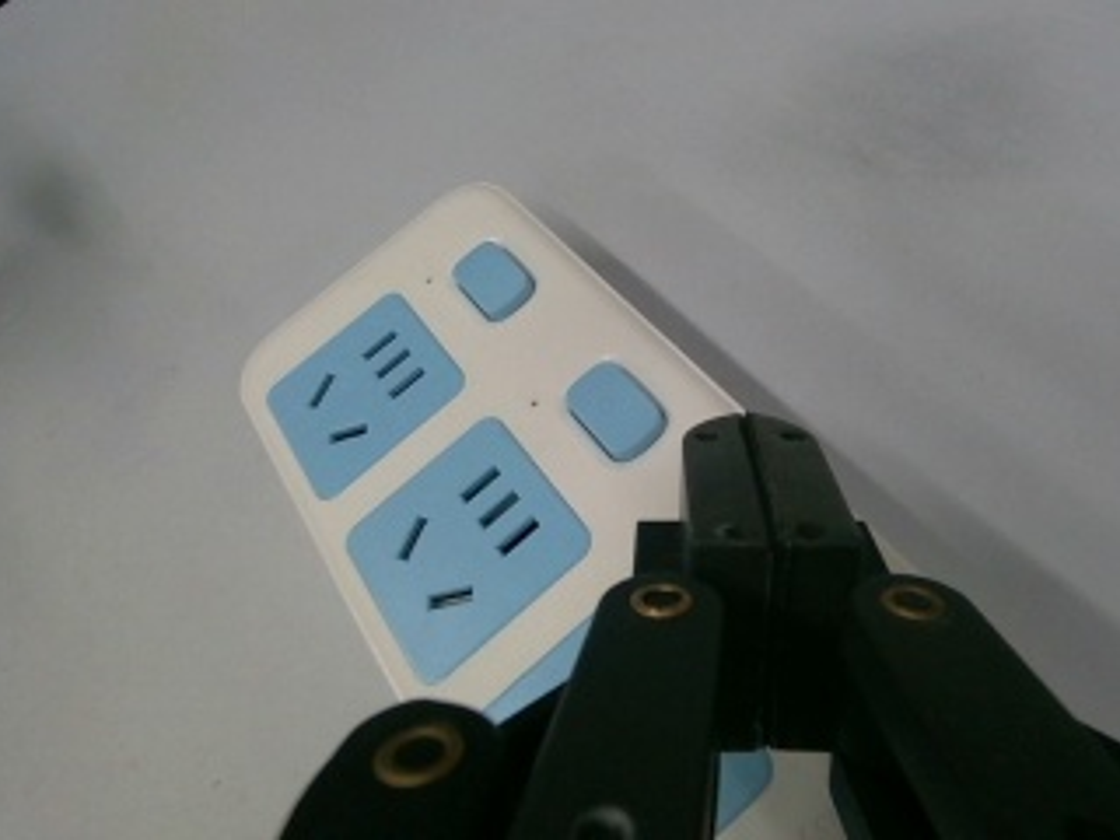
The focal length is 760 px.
The estimated width of the blue button near <617, 411> is 0.011 metres.
The distance between the lens and the blue button near <617, 411> is 0.127 metres.
